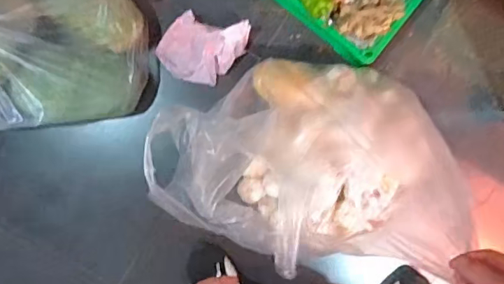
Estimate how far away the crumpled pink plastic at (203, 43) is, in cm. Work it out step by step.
Endpoints: (161, 38), (245, 53)
True size ~ 18.1 cm
Size in the image = sqrt((245 - 161)**2 + (53 - 38)**2) = 85 px
Focal length ~ 480 px
Depth = focal length * true size / size in the image = 480 * 18.1 / 85 = 102.2 cm
